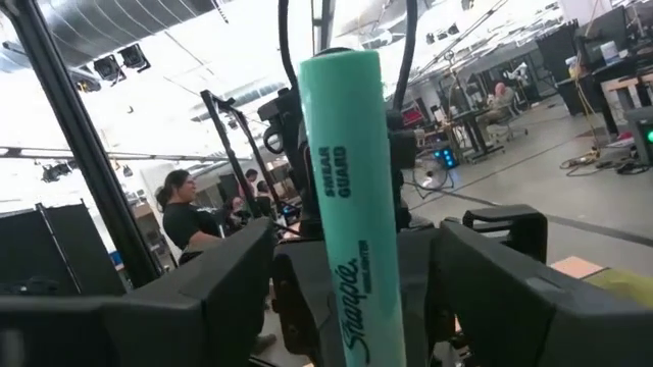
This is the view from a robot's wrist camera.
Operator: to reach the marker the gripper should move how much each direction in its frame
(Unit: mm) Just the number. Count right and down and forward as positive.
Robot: -5, -20, -18
